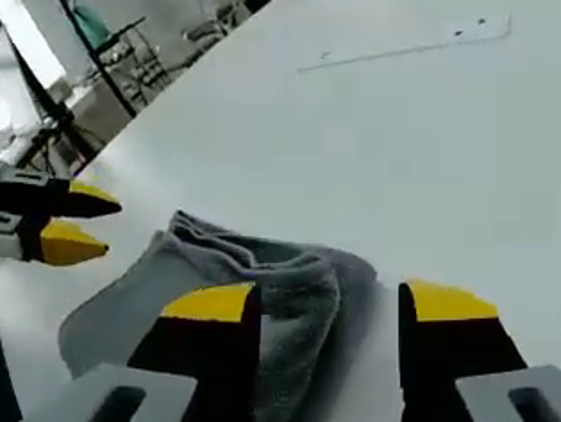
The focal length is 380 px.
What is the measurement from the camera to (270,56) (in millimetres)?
622

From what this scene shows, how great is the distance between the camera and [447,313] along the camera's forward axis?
0.295 ft

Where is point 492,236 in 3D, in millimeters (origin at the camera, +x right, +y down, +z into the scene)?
(121, 21, 196)

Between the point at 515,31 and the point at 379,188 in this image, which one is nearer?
the point at 379,188

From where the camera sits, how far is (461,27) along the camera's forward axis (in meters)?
0.363

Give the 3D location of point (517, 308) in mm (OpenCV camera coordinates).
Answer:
(116, 57, 162)

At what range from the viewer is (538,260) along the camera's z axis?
0.556 feet

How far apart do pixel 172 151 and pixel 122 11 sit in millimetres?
4788

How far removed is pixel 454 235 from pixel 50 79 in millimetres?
4973

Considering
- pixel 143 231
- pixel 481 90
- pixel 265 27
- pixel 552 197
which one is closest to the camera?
pixel 552 197

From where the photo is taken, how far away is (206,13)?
3080 mm

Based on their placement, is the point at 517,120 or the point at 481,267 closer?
the point at 481,267

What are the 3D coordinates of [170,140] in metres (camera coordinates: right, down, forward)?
(-0.174, -0.104, 0.572)

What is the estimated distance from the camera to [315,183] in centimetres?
31.7

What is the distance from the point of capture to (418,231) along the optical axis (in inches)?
9.07

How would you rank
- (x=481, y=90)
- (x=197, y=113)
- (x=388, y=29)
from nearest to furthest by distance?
(x=481, y=90)
(x=388, y=29)
(x=197, y=113)

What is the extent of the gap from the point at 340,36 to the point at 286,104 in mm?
174

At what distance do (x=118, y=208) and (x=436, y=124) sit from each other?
27.5 cm

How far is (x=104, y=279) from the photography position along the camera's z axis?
38.6 centimetres

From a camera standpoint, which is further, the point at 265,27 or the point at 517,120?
the point at 265,27

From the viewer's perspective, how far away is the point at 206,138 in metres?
0.505

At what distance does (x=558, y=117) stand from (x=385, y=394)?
0.717 feet

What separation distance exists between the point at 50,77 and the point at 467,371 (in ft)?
16.574
